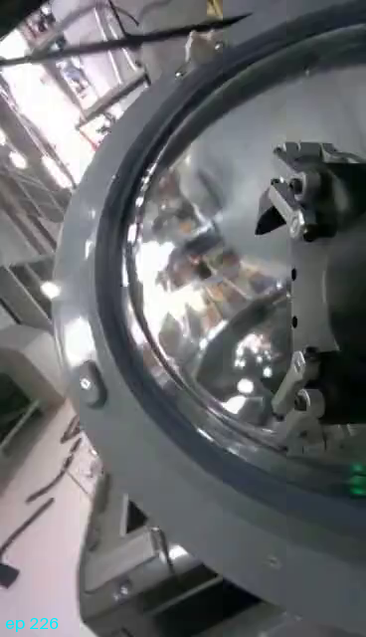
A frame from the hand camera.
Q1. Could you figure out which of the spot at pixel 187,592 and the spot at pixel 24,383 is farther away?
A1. the spot at pixel 24,383

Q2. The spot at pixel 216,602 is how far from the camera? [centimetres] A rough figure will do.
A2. 37cm

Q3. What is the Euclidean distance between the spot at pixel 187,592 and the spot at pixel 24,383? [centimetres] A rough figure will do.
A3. 520cm

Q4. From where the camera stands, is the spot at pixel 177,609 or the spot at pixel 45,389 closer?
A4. the spot at pixel 177,609

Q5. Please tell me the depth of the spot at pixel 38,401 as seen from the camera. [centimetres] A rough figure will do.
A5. 495cm

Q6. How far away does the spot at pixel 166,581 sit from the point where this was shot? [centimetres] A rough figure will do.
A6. 37cm

